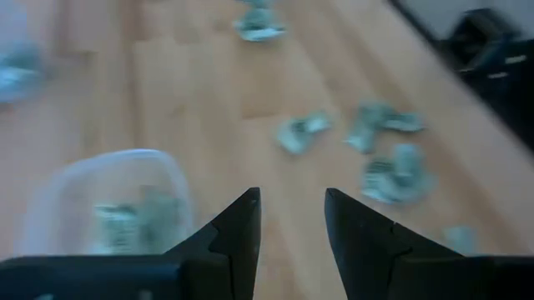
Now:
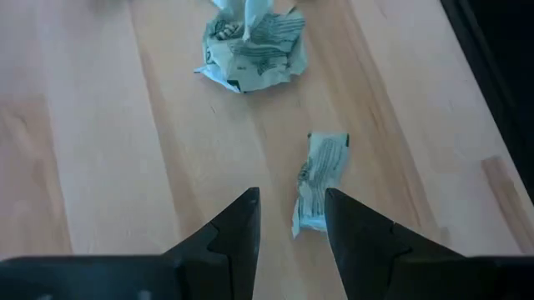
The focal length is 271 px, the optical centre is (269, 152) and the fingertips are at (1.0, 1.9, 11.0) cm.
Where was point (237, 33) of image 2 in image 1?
[388, 167]
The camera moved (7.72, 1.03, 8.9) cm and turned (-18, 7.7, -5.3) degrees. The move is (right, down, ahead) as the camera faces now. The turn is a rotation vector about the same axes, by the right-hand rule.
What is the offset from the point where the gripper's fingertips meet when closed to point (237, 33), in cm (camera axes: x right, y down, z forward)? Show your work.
Match in image 1: (388, 167)
Lens distortion: small
With the camera's turn undone = (388, 167) rotated by (18, -7.7, 5.3) degrees = (351, 91)
Parallax in x = 351 - 237 = 114 px
Pixels from centre = 351 - 269 = 82 px
Depth = (focal length × move right - pixels from centre × move ahead) / parallax = (271 × 7.72 - 82 × 8.9) / 114 = (2092.12 - 729.8) / 114 = 1362.32 / 114 = 12.0 cm
Right of the camera = (x - centre x) × depth / focal length = (237 - 269) × 12.0 / 271 = -1.4 cm
Down from the camera = (y - centre y) × depth / focal length = (33 - 152) × 12.0 / 271 = -5.3 cm
Offset = (right, down, depth) - fingertips = (-1.4, -5.3, 12.0) - (1.0, 1.9, 11.0) = (-2.4, -7.2, 1.0) cm
Would the fingertips close on that exact spot? no
